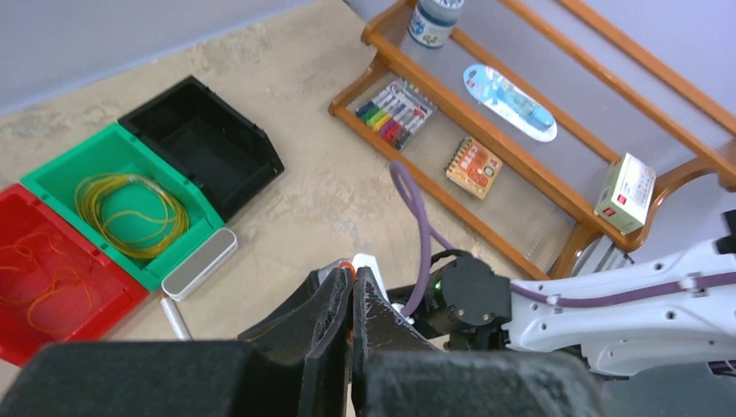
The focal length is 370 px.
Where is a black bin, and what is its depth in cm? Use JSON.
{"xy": [200, 135], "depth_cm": 58.0}
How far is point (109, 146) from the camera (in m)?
0.474
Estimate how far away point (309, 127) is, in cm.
64.2
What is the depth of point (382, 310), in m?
0.095
